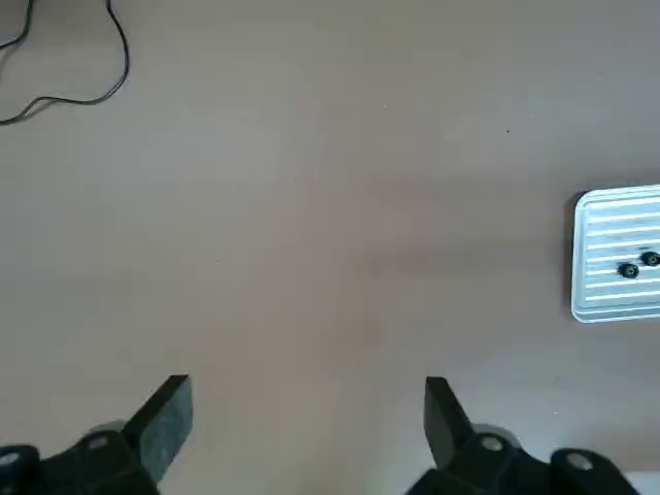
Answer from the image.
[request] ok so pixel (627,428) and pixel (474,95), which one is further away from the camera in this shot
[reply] pixel (627,428)
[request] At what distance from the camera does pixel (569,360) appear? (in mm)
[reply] 625
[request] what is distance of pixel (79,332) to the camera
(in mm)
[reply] 617
